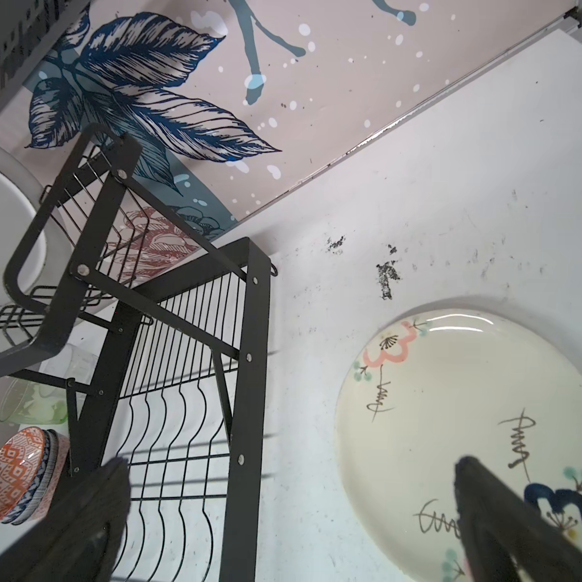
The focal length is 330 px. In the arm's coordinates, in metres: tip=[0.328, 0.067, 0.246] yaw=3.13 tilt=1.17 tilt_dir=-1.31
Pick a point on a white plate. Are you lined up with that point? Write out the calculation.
White plate: pixel (457, 384)
Spot straight below the gripper: (452, 510)
Offset right in the image ≈ 0.028 m
Offset up in the image ≈ 0.084 m
Image right, in the arm's axes = (cos(yaw), sin(yaw)) = (cos(3.13), sin(3.13)) = (-1.000, 0.012)
Image up, in the arm's axes = (-sin(yaw), cos(yaw)) = (-0.012, -1.000)
Move = offset right × image right + offset up × image up = 0.028 × (-1.000, 0.012) + 0.084 × (-0.012, -1.000) = (-0.029, -0.084) m
Target = tip + move = (0.328, 0.067) + (-0.029, -0.084) = (0.299, -0.017) m
Distance to move = √((-0.029)² + (-0.084)²) = 0.089 m
Lined up (within 0.02 m)? 0.089 ≥ 0.02, so no
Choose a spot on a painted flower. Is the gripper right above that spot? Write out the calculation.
Painted flower: pixel (389, 350)
Spot straight below the gripper: (452, 510)
Offset right in the image ≈ -0.020 m
Offset up in the image ≈ 0.123 m
Image right, in the arm's axes = (cos(yaw), sin(yaw)) = (cos(3.13), sin(3.13)) = (-1.000, 0.012)
Image up, in the arm's axes = (-sin(yaw), cos(yaw)) = (-0.012, -1.000)
Move = offset right × image right + offset up × image up = -0.020 × (-1.000, 0.012) + 0.123 × (-0.012, -1.000) = (0.019, -0.123) m
Target = tip + move = (0.328, 0.067) + (0.019, -0.123) = (0.347, -0.056) m
Distance to move = √(0.019² + (-0.123)²) = 0.124 m
Lined up (within 0.02 m)? 0.124 ≥ 0.02, so no
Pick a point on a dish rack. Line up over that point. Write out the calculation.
Dish rack: pixel (179, 374)
Spot straight below the gripper: (452, 510)
Offset right in the image ≈ -0.322 m
Offset up in the image ≈ 0.165 m
Image right, in the arm's axes = (cos(yaw), sin(yaw)) = (cos(3.13), sin(3.13)) = (-1.000, 0.012)
Image up, in the arm's axes = (-sin(yaw), cos(yaw)) = (-0.012, -1.000)
Move = offset right × image right + offset up × image up = -0.322 × (-1.000, 0.012) + 0.165 × (-0.012, -1.000) = (0.320, -0.169) m
Target = tip + move = (0.328, 0.067) + (0.320, -0.169) = (0.648, -0.102) m
Distance to move = √(0.320² + (-0.169)²) = 0.362 m
Lined up already (within 0.02 m)? 0.362 ≥ 0.02, so no
